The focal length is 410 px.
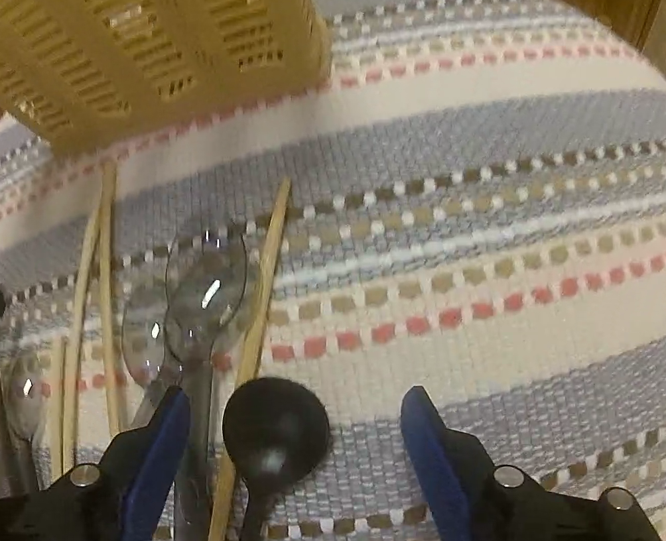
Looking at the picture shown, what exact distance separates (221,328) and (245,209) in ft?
0.18

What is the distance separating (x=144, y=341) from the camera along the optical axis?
0.548 ft

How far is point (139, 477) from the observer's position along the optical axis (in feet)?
0.24

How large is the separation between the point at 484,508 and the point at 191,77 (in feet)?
0.68

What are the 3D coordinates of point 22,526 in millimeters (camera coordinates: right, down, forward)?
(-60, 50, 51)

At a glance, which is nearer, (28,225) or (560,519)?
(560,519)

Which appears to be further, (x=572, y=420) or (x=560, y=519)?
(x=572, y=420)

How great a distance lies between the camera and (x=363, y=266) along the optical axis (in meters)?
0.16

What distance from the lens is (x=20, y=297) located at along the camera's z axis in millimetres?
190

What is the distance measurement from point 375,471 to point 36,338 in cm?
18.7

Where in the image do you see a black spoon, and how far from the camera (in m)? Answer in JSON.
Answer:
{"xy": [274, 436], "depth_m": 0.127}

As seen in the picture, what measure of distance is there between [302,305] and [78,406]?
0.398 feet

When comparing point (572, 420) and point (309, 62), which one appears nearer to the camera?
point (572, 420)

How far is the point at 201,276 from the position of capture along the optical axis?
172 mm

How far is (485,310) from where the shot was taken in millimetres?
149

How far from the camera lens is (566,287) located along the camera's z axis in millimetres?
146

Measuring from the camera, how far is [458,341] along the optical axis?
147mm

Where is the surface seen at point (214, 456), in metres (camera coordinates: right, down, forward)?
(-0.047, 0.074, 0.146)
